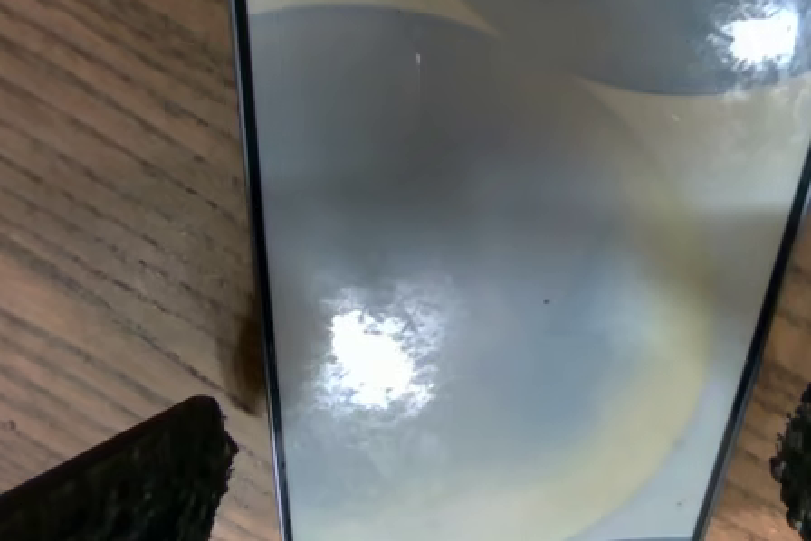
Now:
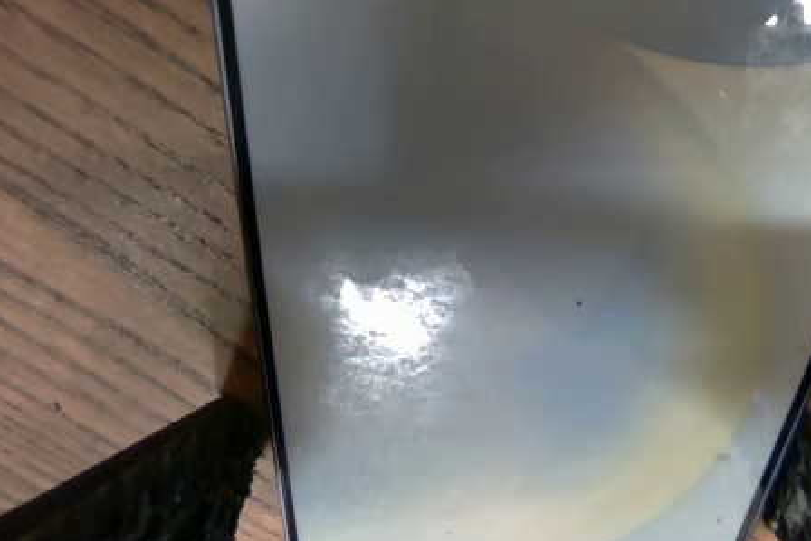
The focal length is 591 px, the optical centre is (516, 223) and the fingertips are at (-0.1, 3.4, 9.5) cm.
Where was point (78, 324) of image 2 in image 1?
[31, 344]
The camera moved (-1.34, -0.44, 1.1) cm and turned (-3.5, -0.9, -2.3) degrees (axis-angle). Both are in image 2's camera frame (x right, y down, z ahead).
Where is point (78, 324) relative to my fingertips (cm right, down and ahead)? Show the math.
In image 1: (31, 344)
Lens distortion: small
Corrected for the turn = (31, 344) rotated by (3.5, 0.9, 2.3) degrees = (47, 287)
Disparity in y = 287 − 324 = -37 px
Pixels from centre = 287 − 223 = 64 px
Depth = (focal length × move down − pixels from centre × move ahead) ÷ disparity = (591 × (-0.44) − 64 × 1.1) ÷ (-37) = (-260.04 − 70.4) ÷ (-37) = -330.44 ÷ (-37) = 8.9 cm
Right of the camera = (x − centre x) × depth ÷ focal length = (78 − 516) × 8.9 ÷ 591 = -6.6 cm
Down from the camera = (y − centre y) × depth ÷ focal length = (324 − 223) × 8.9 ÷ 591 = 1.5 cm
From the fingertips = (right, down, depth) − fingertips = (-6.6, 1.5, 8.9) − (-0.1, 3.4, 9.5) = (-6.5, -1.9, -0.6) cm
Is that point where the fingertips would close? no
